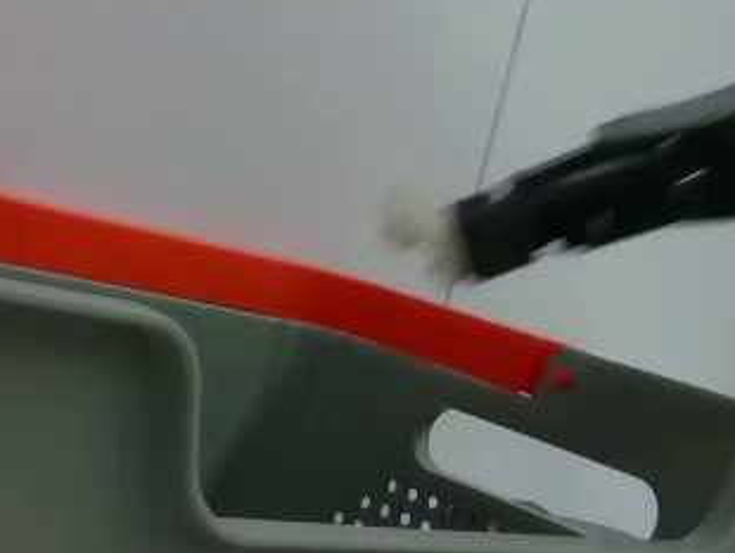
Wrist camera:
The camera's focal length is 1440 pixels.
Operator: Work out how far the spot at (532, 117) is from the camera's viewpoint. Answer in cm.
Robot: 69.0 centimeters.
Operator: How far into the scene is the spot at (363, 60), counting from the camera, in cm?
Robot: 60.9 centimeters.
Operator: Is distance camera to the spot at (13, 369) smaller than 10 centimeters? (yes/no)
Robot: No.
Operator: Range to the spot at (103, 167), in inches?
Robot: 21.1 inches.
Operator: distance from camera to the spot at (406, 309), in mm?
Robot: 584 millimeters.
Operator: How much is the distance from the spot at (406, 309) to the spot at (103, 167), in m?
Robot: 0.134 meters.
